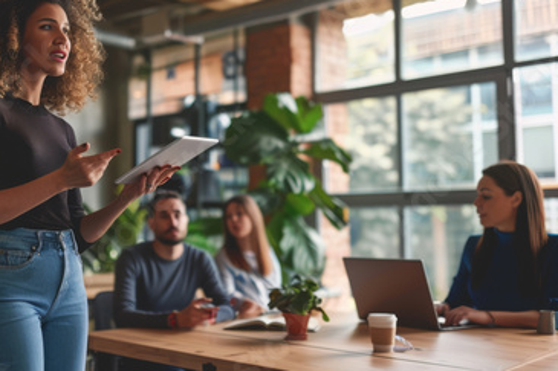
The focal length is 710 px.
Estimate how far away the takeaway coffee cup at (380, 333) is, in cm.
186.5
